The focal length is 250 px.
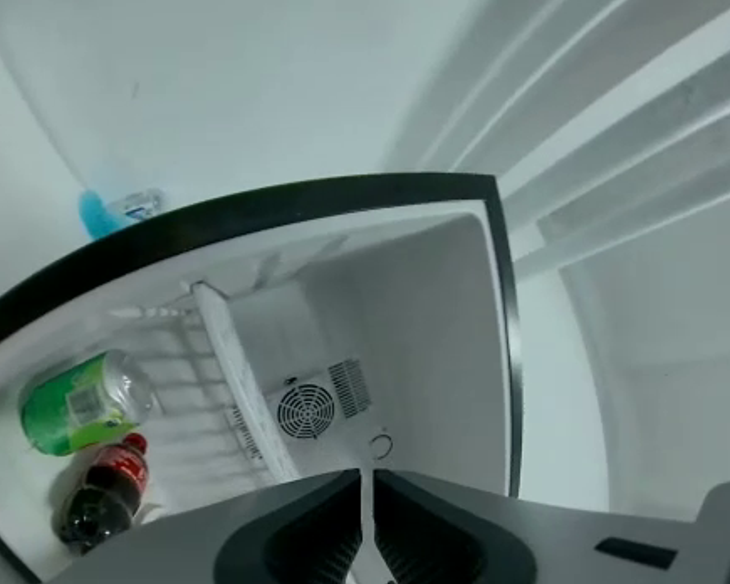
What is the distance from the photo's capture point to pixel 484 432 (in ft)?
0.73

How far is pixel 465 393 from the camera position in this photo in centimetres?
24.1

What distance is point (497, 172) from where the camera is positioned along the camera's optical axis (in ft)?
3.08

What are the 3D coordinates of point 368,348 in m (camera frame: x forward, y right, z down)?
(0.371, 0.005, 0.084)

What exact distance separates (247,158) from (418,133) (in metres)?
0.54

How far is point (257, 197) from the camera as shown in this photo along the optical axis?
12.9 cm

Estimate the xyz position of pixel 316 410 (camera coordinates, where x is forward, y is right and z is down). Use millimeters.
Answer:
(335, -72, 170)

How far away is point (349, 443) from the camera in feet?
1.15

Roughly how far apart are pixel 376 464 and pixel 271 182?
753 mm

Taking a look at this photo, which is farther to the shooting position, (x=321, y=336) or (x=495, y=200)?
(x=321, y=336)

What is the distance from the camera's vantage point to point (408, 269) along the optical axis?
274mm

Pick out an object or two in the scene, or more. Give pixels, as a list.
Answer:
- cola bottle (101, 494)
- green bottle (83, 405)

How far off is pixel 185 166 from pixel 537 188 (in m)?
1.07

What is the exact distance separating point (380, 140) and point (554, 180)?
0.60 meters

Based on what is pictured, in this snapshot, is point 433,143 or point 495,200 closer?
point 495,200

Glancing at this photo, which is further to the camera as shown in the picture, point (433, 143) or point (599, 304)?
point (599, 304)

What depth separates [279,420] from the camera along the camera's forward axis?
1.027 ft

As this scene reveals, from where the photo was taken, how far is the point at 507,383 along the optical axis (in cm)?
19.5
